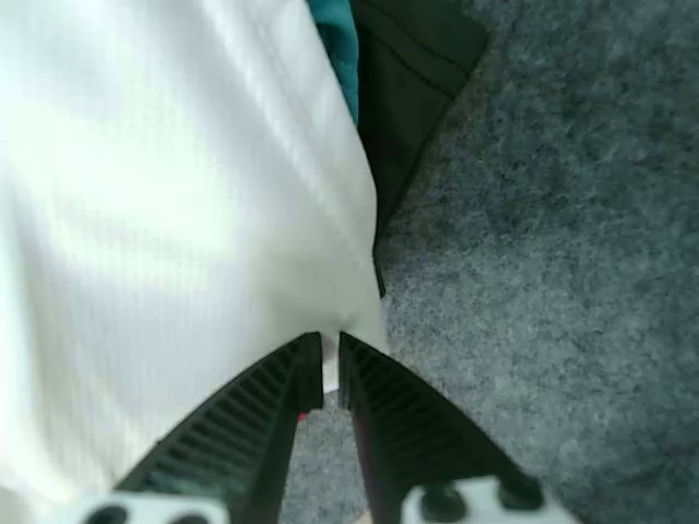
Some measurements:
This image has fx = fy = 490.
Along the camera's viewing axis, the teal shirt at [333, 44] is 11 cm out.
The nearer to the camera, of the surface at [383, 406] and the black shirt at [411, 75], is the surface at [383, 406].
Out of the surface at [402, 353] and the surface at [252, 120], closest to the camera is the surface at [252, 120].
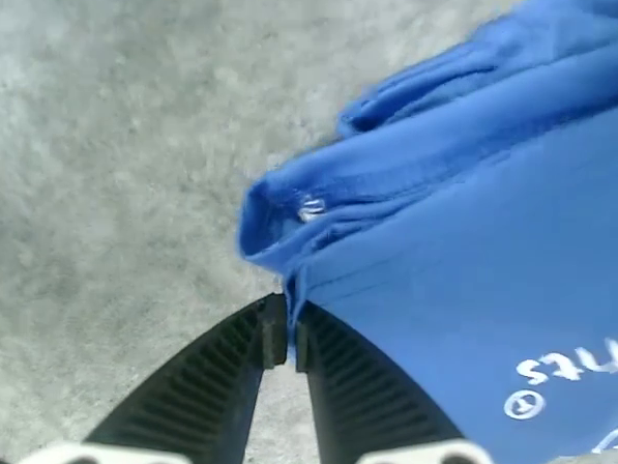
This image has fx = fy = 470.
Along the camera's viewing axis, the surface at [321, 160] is 13 cm out.
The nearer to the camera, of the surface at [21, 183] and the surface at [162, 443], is the surface at [162, 443].
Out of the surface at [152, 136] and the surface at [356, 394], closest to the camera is the surface at [356, 394].
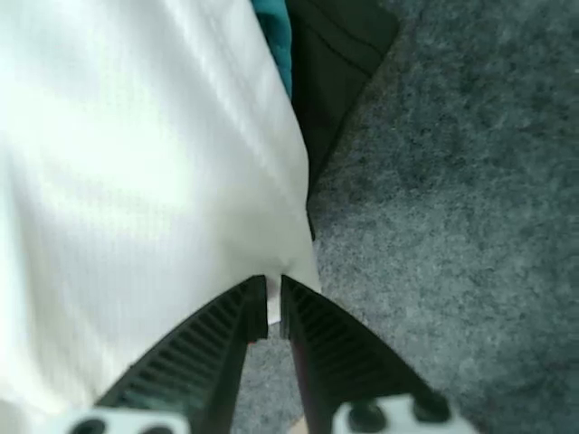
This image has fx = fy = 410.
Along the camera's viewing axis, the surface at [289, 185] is 12 cm out.
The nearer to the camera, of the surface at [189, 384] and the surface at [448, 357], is the surface at [189, 384].
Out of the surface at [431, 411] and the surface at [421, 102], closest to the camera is the surface at [431, 411].
